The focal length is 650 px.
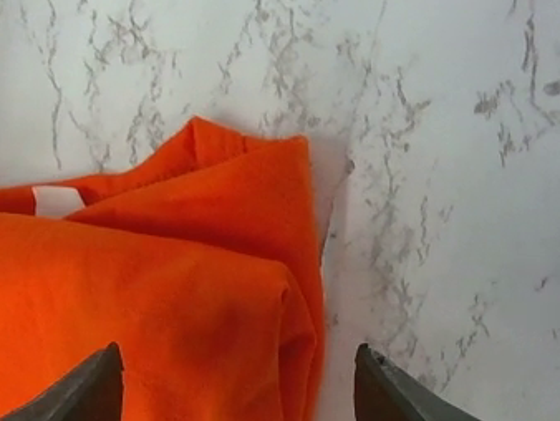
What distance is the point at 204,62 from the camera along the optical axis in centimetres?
21.4

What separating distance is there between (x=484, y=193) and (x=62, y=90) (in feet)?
0.517

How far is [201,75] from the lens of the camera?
214mm

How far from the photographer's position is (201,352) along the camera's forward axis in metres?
0.176

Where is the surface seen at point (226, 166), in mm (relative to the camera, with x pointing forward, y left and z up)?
(193, 16, 13)

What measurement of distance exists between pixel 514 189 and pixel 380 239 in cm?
3.6

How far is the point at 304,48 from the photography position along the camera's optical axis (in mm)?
198

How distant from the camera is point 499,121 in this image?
169 mm

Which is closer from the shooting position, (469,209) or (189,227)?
(469,209)

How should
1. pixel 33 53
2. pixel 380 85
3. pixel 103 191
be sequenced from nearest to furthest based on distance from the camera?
pixel 380 85, pixel 103 191, pixel 33 53

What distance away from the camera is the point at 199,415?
0.175 m

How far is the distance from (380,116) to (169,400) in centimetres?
9.9

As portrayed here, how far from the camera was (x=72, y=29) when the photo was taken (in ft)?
0.802

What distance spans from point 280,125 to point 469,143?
0.056 meters

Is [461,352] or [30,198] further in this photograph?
[30,198]

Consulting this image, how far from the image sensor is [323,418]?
17.7cm

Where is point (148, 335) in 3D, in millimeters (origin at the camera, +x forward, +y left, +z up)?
(179, 37, -35)

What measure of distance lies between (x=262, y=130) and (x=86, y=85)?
0.077m

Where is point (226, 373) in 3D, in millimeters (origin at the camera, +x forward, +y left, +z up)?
(175, 15, -45)

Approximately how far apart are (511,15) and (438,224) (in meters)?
0.056

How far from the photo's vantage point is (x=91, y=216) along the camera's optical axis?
212mm

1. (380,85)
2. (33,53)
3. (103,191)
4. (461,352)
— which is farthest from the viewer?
(33,53)

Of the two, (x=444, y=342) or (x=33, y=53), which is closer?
(x=444, y=342)
